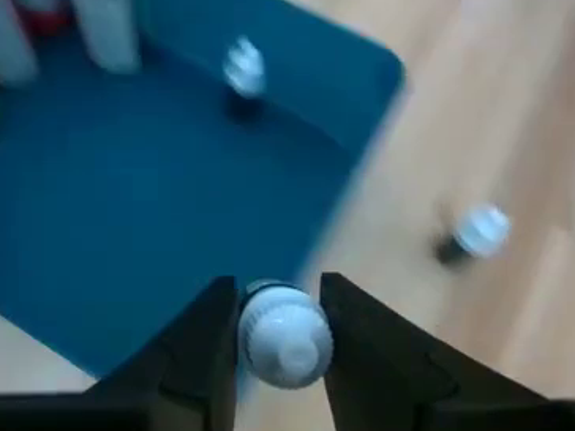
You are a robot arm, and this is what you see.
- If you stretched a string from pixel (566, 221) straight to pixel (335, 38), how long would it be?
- 16.7 centimeters.
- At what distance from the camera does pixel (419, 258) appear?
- 27.7 centimeters.
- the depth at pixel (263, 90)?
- 29.0 centimeters.
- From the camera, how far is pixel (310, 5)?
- 33.8 centimeters.
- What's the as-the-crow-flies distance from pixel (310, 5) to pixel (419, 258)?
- 18.0 centimeters.
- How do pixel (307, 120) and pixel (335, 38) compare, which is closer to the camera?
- Pixel (335, 38).
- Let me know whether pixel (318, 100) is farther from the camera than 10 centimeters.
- Yes.
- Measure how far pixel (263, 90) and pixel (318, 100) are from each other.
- 3.5 centimeters.
